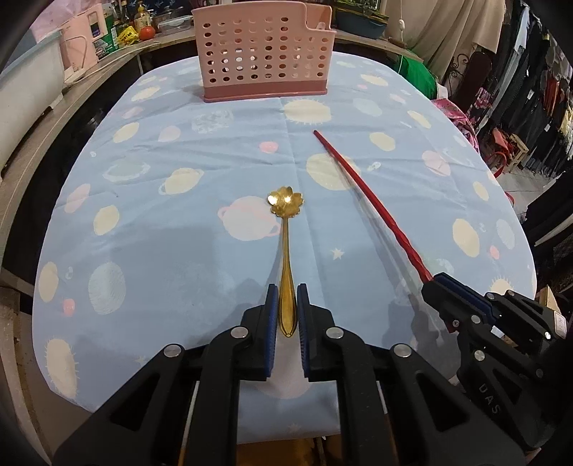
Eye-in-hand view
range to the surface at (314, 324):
8.5 cm
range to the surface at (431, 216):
18.8 cm
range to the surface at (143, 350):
11.6 cm
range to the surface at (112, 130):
23.2 cm
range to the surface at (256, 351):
7.2 cm
